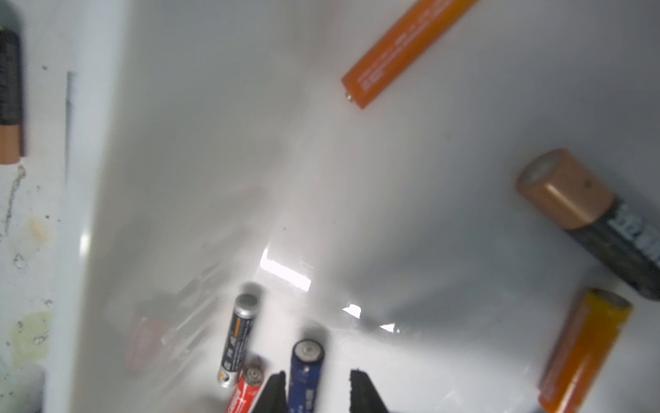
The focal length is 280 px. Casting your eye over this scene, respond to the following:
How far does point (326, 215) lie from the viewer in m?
0.099

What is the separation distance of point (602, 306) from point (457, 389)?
5.5cm

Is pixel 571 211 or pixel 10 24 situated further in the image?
pixel 10 24

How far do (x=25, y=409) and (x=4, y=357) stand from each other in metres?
0.042

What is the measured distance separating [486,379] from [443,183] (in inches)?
2.89

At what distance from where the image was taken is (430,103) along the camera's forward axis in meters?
0.086

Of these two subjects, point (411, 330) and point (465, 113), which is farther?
point (411, 330)

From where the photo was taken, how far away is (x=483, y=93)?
0.274ft

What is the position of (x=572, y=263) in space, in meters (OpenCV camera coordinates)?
(0.076, 0.017, 0.092)

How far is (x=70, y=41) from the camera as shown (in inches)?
3.96

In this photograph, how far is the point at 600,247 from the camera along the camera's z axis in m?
0.078

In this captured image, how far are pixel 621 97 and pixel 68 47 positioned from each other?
0.180 m

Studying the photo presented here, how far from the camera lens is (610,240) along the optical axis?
7.7 cm

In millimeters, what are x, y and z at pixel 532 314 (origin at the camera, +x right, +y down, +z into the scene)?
(68, 35, 97)

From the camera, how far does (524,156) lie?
8.6 cm

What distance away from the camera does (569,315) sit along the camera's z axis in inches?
3.79

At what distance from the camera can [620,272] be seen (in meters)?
0.080

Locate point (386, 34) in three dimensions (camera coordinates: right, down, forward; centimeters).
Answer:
(1.5, -4.5, 8.1)

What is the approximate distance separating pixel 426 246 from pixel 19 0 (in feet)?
0.565

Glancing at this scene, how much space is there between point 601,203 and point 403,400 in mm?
93
